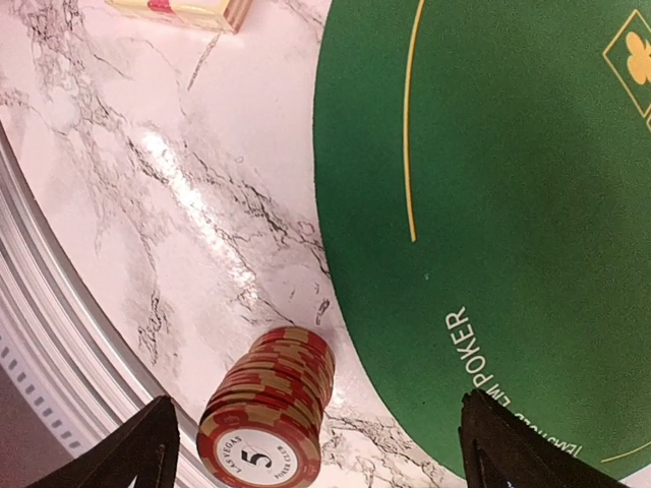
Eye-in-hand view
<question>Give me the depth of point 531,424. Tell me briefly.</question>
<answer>Close to 15.8 cm.</answer>
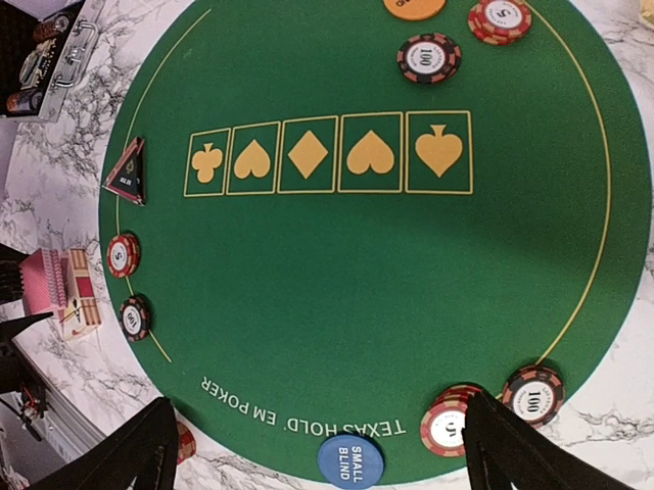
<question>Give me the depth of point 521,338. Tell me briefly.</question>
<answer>Close to 18.6 cm.</answer>
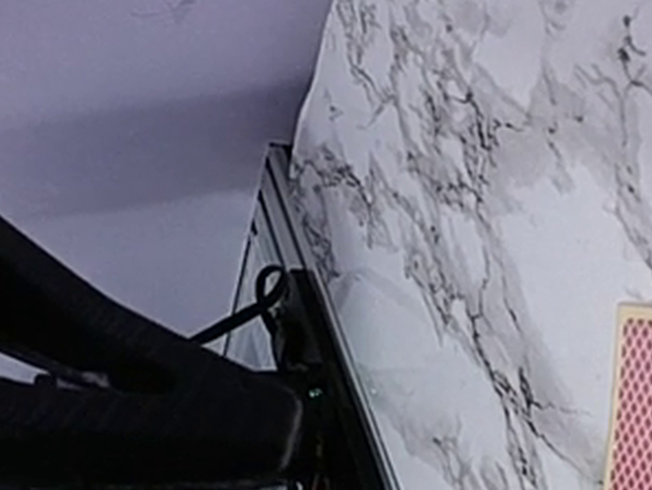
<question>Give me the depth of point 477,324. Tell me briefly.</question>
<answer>Close to 27.8 cm.</answer>
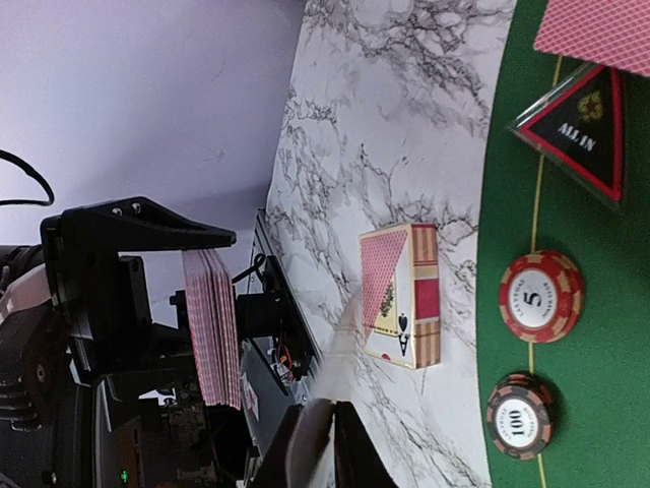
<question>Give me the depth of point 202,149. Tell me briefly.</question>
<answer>Close to 53.5 cm.</answer>
